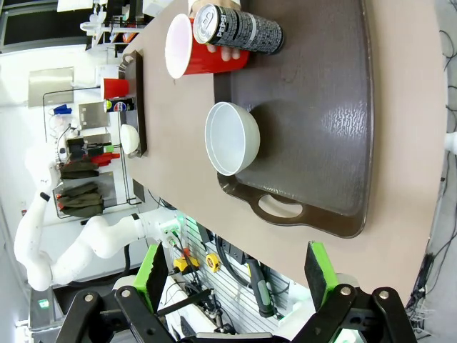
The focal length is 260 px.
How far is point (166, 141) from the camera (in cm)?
72.4
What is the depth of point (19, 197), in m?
3.068
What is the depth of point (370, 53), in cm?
22.3
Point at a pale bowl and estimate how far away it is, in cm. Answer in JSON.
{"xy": [232, 138], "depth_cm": 44.0}
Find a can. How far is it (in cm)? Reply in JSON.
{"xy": [239, 27], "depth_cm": 27.6}
